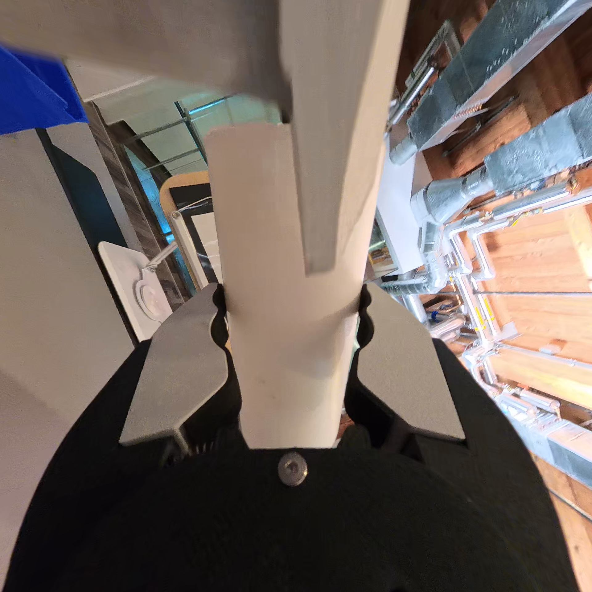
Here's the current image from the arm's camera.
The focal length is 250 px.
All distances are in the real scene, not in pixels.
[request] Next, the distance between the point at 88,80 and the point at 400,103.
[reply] about 9.9 feet
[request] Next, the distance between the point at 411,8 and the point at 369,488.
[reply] about 13.4 feet
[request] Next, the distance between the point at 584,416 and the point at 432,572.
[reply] about 13.4 feet
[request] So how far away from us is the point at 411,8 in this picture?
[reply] about 8.4 feet
